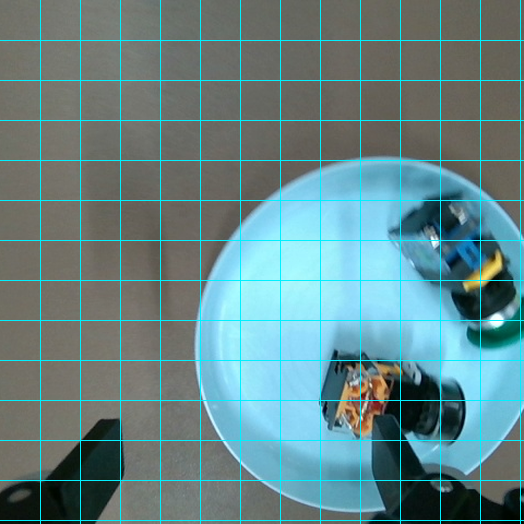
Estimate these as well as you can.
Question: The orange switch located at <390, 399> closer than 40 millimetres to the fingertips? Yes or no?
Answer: no

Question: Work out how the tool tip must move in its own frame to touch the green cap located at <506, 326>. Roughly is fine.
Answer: right: 125 millimetres, then up: 28 millimetres, then forward: 49 millimetres

